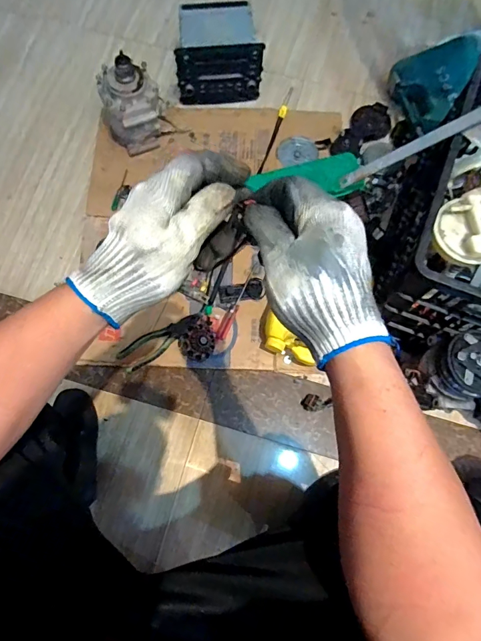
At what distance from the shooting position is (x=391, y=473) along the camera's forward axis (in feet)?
0.779

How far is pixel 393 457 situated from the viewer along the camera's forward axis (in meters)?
0.239

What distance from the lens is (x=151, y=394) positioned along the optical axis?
80.2cm

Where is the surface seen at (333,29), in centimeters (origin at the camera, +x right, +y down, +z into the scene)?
(25.4, -80.1, 125.1)

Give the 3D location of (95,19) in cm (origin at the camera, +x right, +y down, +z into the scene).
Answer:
(-42.6, -84.7, 122.6)

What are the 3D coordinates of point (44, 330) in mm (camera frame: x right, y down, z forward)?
(-142, 9, 268)

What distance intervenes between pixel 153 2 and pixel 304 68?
19.56 inches

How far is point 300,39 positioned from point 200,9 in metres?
0.292

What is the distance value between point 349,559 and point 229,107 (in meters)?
1.135

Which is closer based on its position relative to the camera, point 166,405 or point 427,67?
point 166,405

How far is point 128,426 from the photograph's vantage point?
77.1 cm

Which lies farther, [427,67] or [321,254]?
[427,67]

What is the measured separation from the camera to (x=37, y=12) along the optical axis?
125.1 centimetres

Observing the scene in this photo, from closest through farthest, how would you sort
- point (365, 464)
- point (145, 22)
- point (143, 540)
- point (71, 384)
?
1. point (365, 464)
2. point (143, 540)
3. point (71, 384)
4. point (145, 22)

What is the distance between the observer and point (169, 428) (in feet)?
2.548

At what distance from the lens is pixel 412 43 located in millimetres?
1232

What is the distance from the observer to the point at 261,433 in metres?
0.794

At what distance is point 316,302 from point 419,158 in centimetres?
89.8

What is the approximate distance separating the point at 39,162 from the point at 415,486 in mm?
1123

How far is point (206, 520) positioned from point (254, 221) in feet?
2.107

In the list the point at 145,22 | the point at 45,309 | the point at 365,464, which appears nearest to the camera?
the point at 365,464

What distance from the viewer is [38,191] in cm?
99.0
